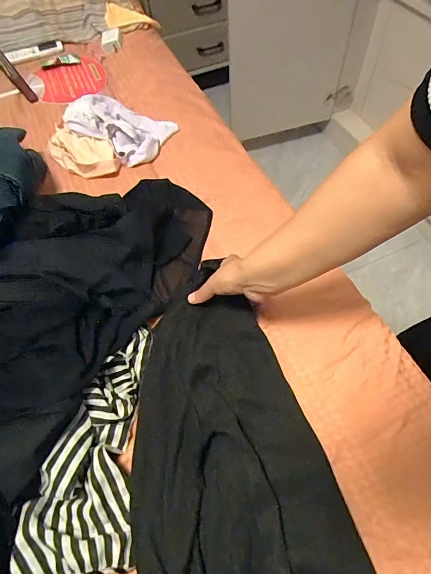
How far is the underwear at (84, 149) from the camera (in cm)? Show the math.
Edge pixels: (47, 143), (120, 167)
Physical size ≈ 15.9 cm
Apparent size = √((120 − 47)² + (167 − 143)²) = 77 px
Focal length ≈ 380 px
Depth = focal length × physical size / apparent size = 380 × 15.9 / 77 = 78.5 cm
